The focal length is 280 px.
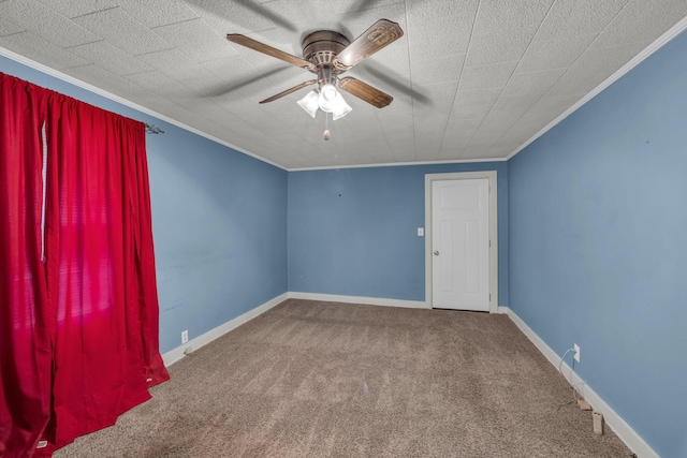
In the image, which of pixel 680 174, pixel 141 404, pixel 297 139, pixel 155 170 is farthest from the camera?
pixel 297 139

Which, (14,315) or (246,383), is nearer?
(14,315)

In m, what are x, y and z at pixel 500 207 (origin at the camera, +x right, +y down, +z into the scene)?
(2.36, -0.32, 4.16)

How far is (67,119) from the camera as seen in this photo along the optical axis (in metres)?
1.83

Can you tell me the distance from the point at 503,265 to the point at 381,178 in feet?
7.54

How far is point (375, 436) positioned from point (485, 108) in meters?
2.64

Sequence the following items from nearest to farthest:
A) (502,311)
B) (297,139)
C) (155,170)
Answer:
(155,170) < (297,139) < (502,311)

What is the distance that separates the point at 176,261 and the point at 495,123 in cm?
344

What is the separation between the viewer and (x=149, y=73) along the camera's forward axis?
72.0 inches

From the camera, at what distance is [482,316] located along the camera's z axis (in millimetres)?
3992

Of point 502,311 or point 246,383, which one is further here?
point 502,311

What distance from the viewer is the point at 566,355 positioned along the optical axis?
242 cm

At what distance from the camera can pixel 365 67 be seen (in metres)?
1.74

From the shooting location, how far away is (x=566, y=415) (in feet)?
6.35

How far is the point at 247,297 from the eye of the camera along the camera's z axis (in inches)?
152

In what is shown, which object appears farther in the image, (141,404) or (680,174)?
(141,404)

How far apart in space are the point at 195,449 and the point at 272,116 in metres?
2.53

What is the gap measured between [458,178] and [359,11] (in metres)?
3.48

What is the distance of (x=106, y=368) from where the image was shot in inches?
79.4

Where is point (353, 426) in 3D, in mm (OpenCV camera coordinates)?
(69, 1328, 1861)

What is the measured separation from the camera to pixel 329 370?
258cm

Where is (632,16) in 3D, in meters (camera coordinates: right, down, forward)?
(1.36, -1.00, 1.30)

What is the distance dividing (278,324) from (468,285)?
2886 mm
